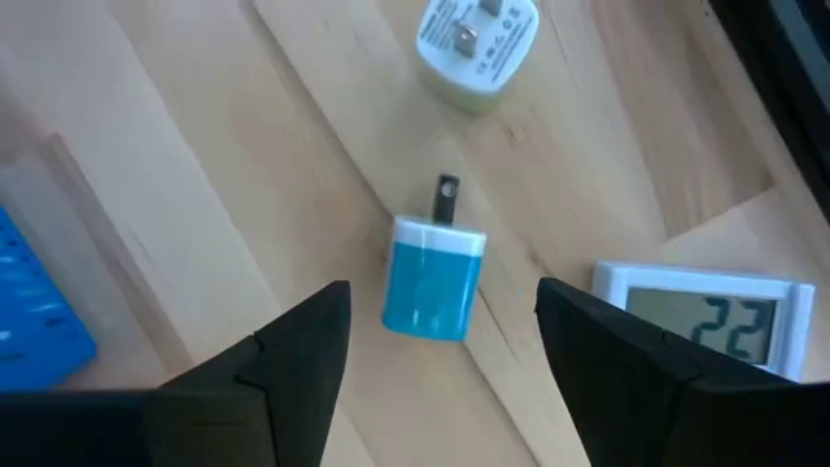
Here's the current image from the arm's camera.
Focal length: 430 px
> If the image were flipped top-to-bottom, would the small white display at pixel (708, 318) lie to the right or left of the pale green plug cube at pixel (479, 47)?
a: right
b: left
a: right
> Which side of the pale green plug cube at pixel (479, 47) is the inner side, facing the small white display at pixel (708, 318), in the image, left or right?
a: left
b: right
b: right
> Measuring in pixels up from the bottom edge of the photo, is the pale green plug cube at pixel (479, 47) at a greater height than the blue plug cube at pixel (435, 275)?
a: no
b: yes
b: yes
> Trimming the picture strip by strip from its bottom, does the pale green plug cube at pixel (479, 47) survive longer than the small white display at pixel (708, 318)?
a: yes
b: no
a: yes
